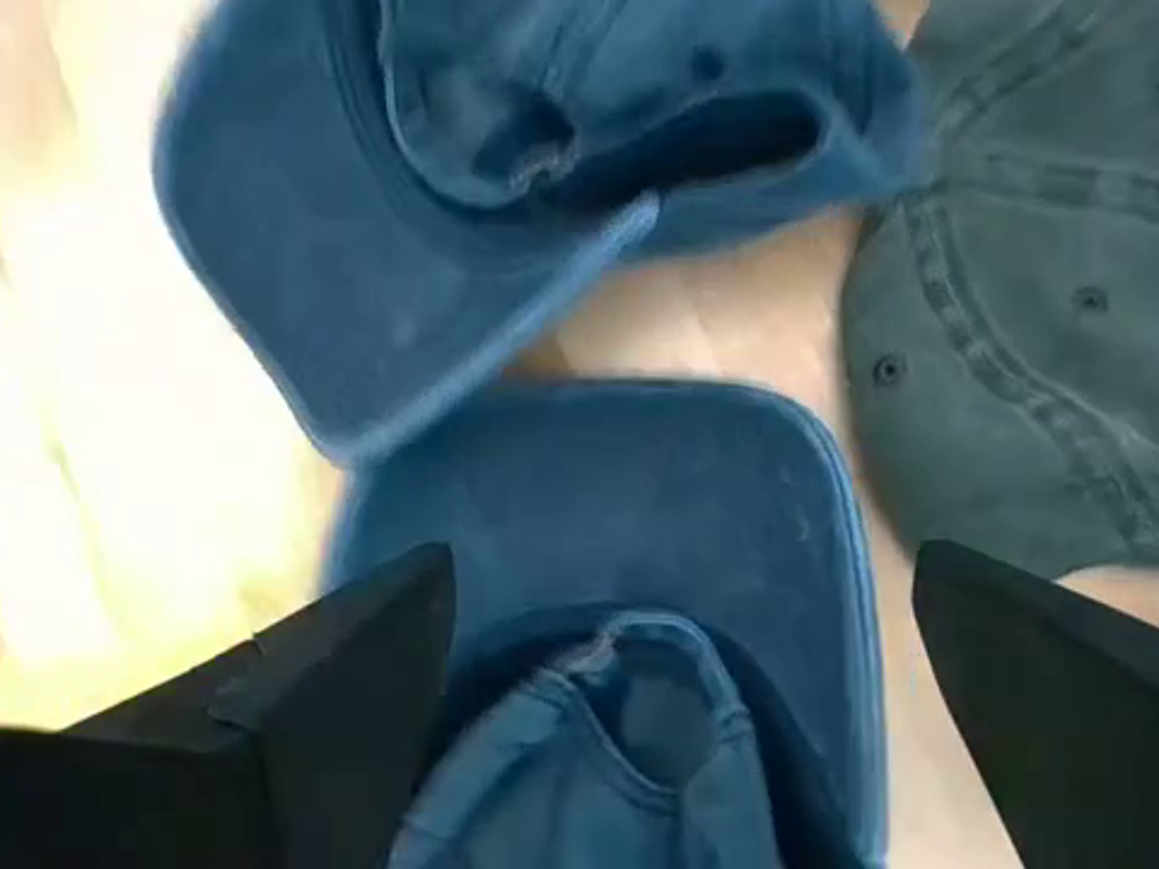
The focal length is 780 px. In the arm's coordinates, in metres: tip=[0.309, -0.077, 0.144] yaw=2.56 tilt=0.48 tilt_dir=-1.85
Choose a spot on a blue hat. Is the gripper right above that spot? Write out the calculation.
Blue hat: at (602, 631)
Going straight down, the gripper lands at: (704, 540)
Error right in the image ≈ -0.031 m
Error up in the image ≈ -0.028 m
Image right, in the arm's axes = (cos(yaw), sin(yaw)) = (cos(2.56), sin(2.56)) = (-0.836, 0.549)
Image up, in the arm's axes = (-sin(yaw), cos(yaw)) = (-0.549, -0.836)
Move = error right × image right + error up × image up = -0.031 × (-0.836, 0.549) + (-0.028) × (-0.549, -0.836) = (0.041, 0.006) m
Goal = tip + move = (0.309, -0.077) + (0.041, 0.006) = (0.350, -0.071) m
Distance to move = √(0.041² + 0.006²) = 0.041 m
Lined up (within 0.02 m)? 0.041 ≥ 0.02, so no
